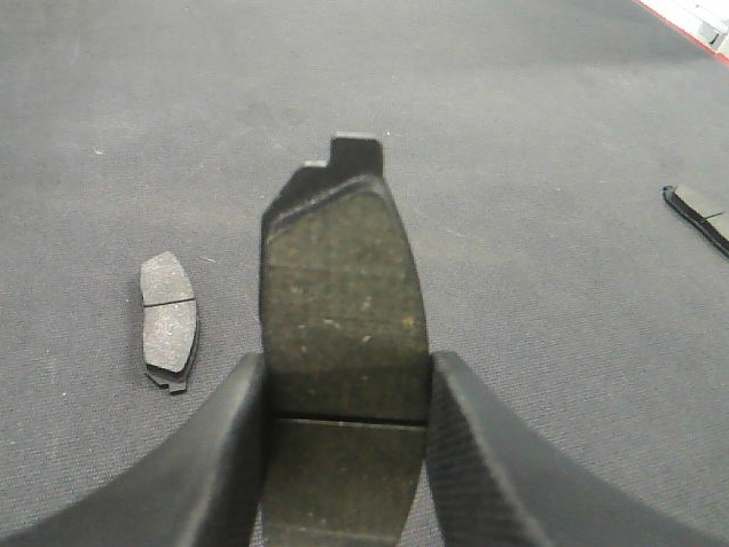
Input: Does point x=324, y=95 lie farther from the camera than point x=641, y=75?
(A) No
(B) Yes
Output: A
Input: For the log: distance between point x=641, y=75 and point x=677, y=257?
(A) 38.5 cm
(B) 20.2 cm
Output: A
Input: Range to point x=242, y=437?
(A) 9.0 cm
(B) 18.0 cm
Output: A
